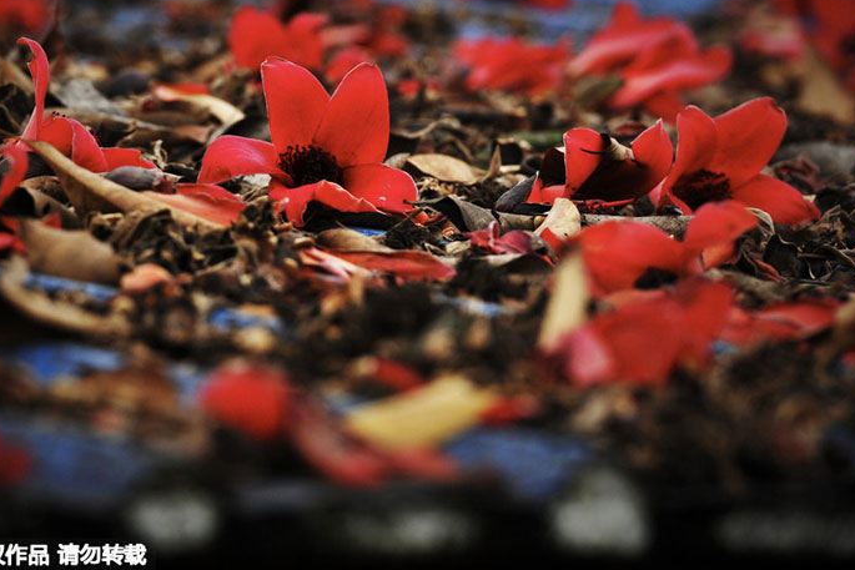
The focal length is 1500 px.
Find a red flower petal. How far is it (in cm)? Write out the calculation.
Position in the image: (356, 119)
Opposite edges: (345, 167), (370, 64)
Span in pixels = √((370 − 345)² + (167 − 64)²) = 106 px
Physical span ≈ 4.9 cm
Distance = focal length × physical span / span in pixels = 1500 × 4.9 / 106 = 69.3 cm
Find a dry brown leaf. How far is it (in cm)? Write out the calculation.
Position in the image: (107, 191)
Opposite edges: (30, 146), (222, 228)
Span in pixels = √((222 − 30)² + (228 − 146)²) = 209 px
Physical span ≈ 9.0 cm
Distance = focal length × physical span / span in pixels = 1500 × 9.0 / 209 = 64.6 cm
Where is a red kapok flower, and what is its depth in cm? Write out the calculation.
Position in the image: (318, 145)
Opposite edges: (219, 137), (411, 177)
Span in pixels = √((411 − 219)² + (177 − 137)²) = 196 px
Physical span ≈ 9.0 cm
Distance = focal length × physical span / span in pixels = 1500 × 9.0 / 196 = 68.9 cm
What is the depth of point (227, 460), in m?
0.486
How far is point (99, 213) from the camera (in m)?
0.644
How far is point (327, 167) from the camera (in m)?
0.698
